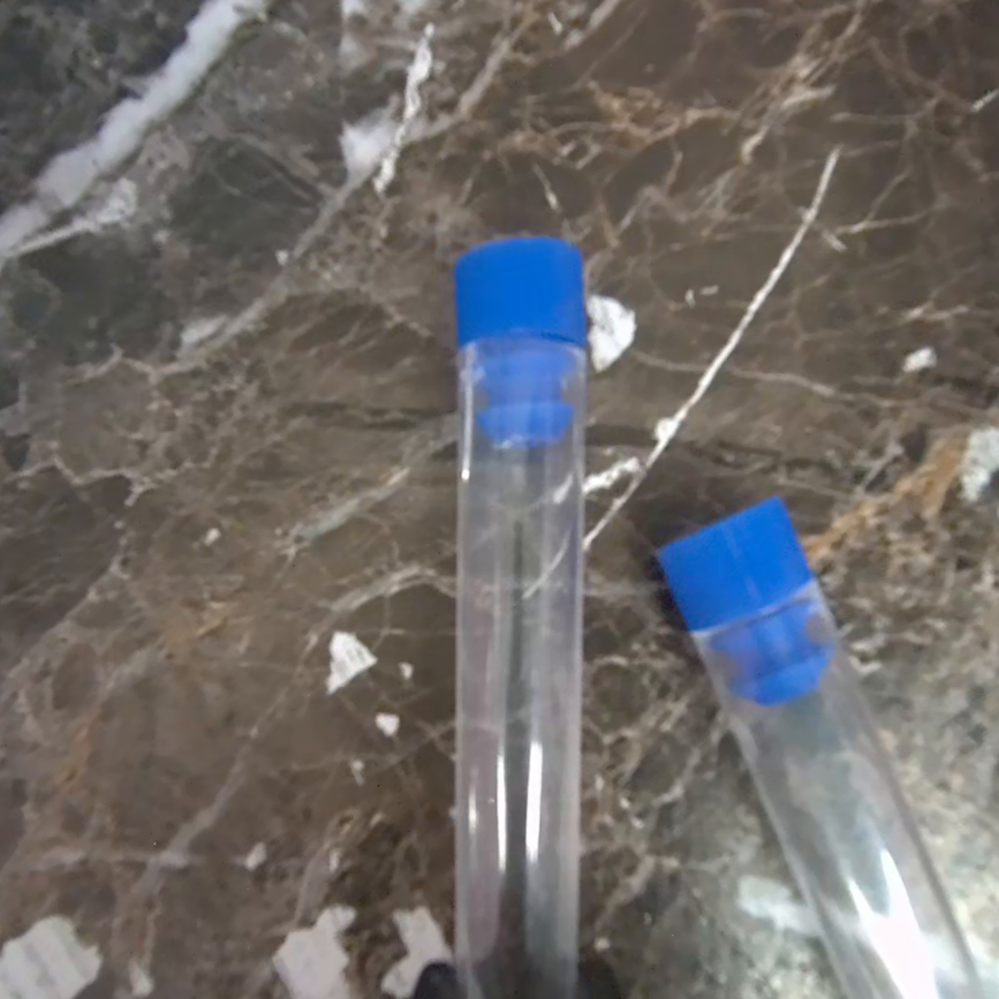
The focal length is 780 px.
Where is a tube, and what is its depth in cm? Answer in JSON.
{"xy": [736, 569], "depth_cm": 8.5}
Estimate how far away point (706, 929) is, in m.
0.099
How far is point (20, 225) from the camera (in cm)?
10.3
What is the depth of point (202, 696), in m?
0.101
